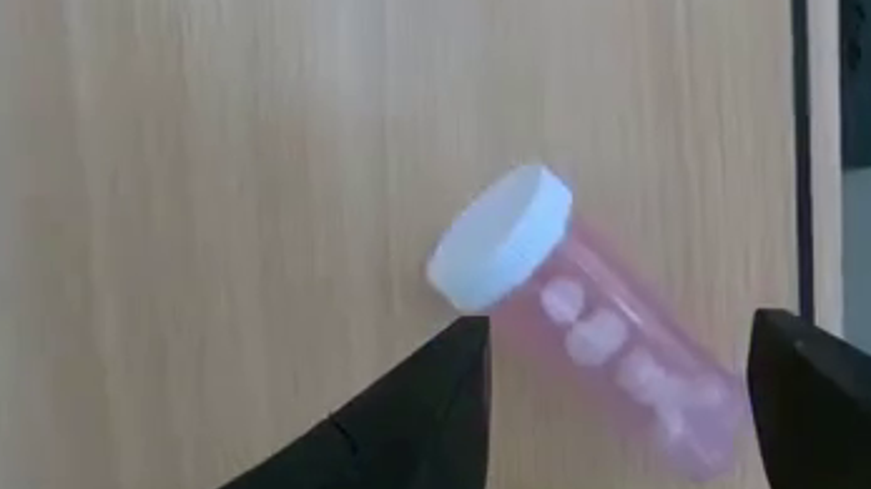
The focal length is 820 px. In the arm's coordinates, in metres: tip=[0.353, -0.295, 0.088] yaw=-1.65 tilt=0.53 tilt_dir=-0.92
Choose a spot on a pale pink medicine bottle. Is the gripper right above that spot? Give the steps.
Pale pink medicine bottle: pixel (663, 379)
Going straight down, the gripper lands at: (508, 307)
Gap right in the image ≈ 0.032 m
Gap up in the image ≈ -0.015 m
Image right, in the arm's axes = (cos(yaw), sin(yaw)) = (cos(-1.65), sin(-1.65)) = (-0.079, -0.997)
Image up, in the arm's axes = (-sin(yaw), cos(yaw)) = (0.997, -0.079)
Move = gap right × image right + gap up × image up = 0.032 × (-0.079, -0.997) + (-0.015) × (0.997, -0.079) = (-0.017, -0.031) m
Goal = tip + move = (0.353, -0.295) + (-0.017, -0.031) = (0.336, -0.326) m
Distance to move = √((-0.017)² + (-0.031)²) = 0.035 m
Lined up (within 0.02 m)? 0.035 ≥ 0.02, so no
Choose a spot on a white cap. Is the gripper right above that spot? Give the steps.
White cap: pixel (508, 231)
Going straight down, the gripper lands at: (508, 307)
Gap right in the image ≈ -0.001 m
Gap up in the image ≈ 0.015 m
Image right, in the arm's axes = (cos(yaw), sin(yaw)) = (cos(-1.65), sin(-1.65)) = (-0.079, -0.997)
Image up, in the arm's axes = (-sin(yaw), cos(yaw)) = (0.997, -0.079)
Move = gap right × image right + gap up × image up = -0.001 × (-0.079, -0.997) + 0.015 × (0.997, -0.079) = (0.015, 0.000) m
Goal = tip + move = (0.353, -0.295) + (0.015, 0.000) = (0.368, -0.295) m
Distance to move = √(0.015² + 0.000²) = 0.015 m
Lined up (within 0.02 m)? 0.015 < 0.02, so yes
